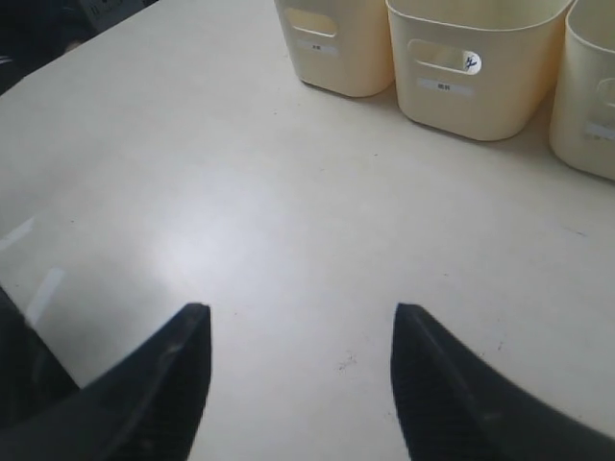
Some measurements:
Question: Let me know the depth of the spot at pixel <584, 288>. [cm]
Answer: 40.4 centimetres.

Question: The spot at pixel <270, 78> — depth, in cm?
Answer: 71.4 centimetres.

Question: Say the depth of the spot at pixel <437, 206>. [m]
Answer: 0.491 metres.

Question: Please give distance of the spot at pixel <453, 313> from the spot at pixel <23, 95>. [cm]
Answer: 79.2 centimetres.

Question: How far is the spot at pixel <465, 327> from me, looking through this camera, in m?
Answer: 0.400 metres.

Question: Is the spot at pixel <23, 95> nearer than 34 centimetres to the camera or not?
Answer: No.

